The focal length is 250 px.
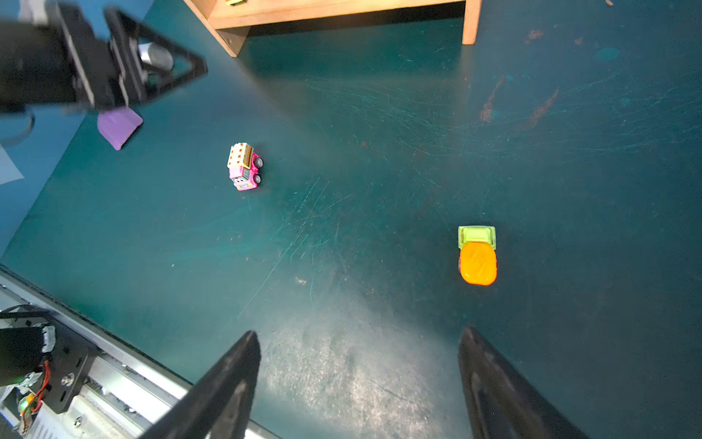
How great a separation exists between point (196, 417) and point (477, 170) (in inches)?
10.17

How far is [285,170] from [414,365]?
247mm

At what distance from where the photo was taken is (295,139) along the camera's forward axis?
334mm

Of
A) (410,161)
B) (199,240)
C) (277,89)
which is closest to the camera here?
(410,161)

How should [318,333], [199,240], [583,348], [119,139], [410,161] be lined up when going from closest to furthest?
1. [583,348]
2. [318,333]
3. [410,161]
4. [199,240]
5. [119,139]

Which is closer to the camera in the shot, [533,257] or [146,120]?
[533,257]

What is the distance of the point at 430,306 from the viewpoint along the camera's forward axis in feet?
0.723

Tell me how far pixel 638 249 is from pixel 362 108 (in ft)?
0.931

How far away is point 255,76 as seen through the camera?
40.4 cm

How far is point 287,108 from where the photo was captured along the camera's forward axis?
35.8 centimetres

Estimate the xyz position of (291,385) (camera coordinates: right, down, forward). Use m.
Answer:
(-0.059, 0.164, 0.235)

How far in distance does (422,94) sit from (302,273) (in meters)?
0.238

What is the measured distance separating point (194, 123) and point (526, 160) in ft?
1.560

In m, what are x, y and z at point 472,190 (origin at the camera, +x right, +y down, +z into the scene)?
(0.116, -0.010, 0.242)

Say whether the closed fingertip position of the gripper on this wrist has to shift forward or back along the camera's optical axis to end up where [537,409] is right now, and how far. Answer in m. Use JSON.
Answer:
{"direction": "back", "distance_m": 0.034}

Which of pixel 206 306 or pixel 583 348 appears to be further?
pixel 206 306

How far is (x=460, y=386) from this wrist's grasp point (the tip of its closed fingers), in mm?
159

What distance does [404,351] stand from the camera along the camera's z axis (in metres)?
0.215

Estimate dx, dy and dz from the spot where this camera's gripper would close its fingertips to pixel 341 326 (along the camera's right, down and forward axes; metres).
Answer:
(-0.010, 0.062, 0.144)

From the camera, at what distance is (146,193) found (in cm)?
39.4

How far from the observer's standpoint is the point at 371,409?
209 mm

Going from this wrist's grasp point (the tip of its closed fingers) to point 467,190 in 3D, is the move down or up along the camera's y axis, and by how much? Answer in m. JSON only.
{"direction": "up", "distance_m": 0.061}

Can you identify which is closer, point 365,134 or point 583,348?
point 583,348

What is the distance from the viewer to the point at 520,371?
7.39 inches

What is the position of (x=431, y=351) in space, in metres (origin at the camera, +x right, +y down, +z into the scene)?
(0.067, 0.119, 0.209)

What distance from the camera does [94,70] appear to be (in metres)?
0.185

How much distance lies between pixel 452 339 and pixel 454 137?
18.3cm
